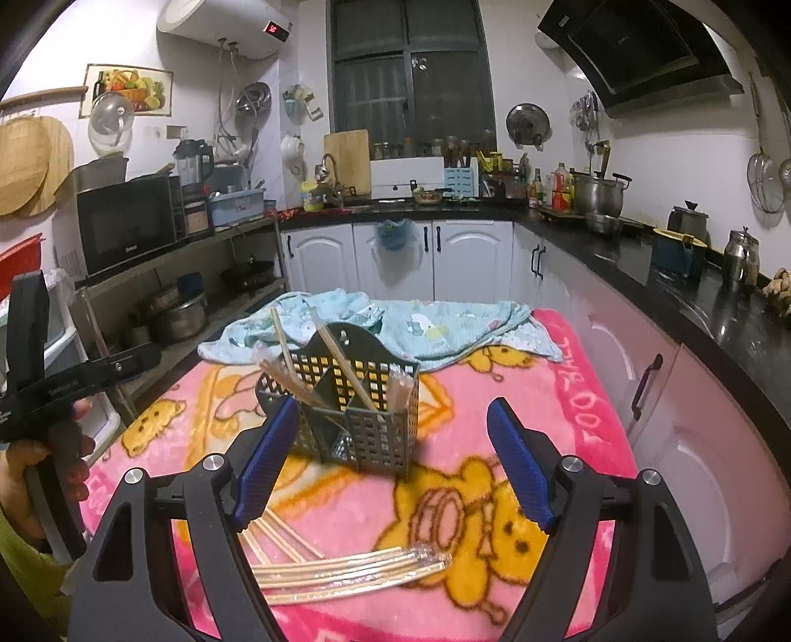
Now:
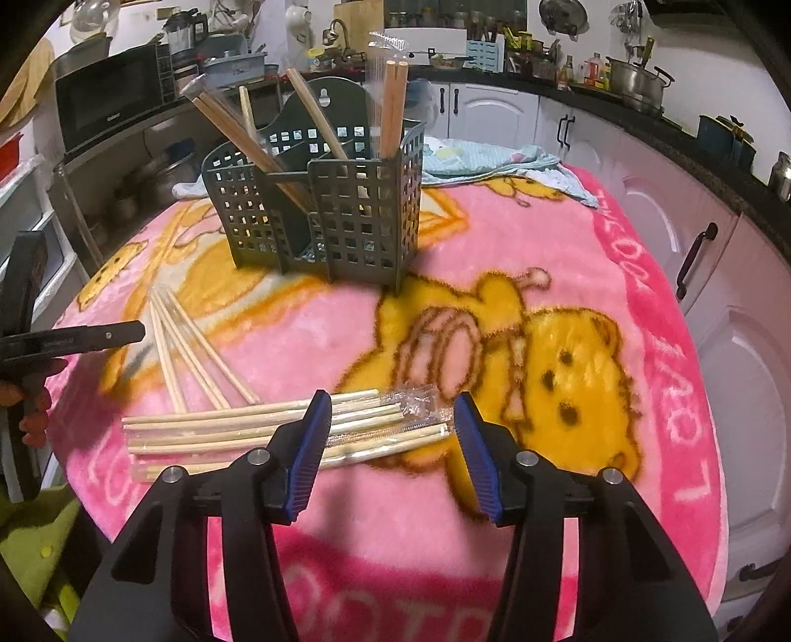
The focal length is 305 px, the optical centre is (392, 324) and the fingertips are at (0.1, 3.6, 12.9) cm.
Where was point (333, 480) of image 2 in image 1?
[379, 597]
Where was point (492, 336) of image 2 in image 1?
[471, 504]
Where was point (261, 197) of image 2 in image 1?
[306, 418]
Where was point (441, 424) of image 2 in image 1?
[440, 562]
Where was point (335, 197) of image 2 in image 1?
[363, 428]
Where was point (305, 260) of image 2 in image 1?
[339, 457]
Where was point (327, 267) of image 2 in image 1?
[356, 464]
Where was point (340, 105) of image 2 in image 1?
[356, 345]
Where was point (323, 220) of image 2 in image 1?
[354, 438]
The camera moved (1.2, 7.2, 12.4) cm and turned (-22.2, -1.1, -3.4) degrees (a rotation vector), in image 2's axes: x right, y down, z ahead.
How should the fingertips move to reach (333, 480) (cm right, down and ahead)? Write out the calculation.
In image 1: (379, 597)
Lens distortion: too large to triangulate
Depth ~ 14.3 cm
Right of the camera ~ -3.1 cm
Down from the camera ~ 8.2 cm
Offset = (right, down, depth) - fingertips = (-3.1, 8.2, 14.3) - (0.1, 3.6, 12.9) = (-3.2, 4.6, 1.4) cm
Is that point where the fingertips would close? no
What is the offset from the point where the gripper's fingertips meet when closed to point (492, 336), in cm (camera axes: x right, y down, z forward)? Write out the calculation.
In image 1: (471, 504)
Lens distortion: too large to triangulate
Depth ~ 20.6 cm
Right of the camera ~ 7.0 cm
Down from the camera ~ 0.9 cm
Offset = (right, down, depth) - fingertips = (7.0, 0.9, 20.6) - (0.1, 3.6, 12.9) = (6.9, -2.7, 7.7) cm
Is that point where the fingertips would close? no
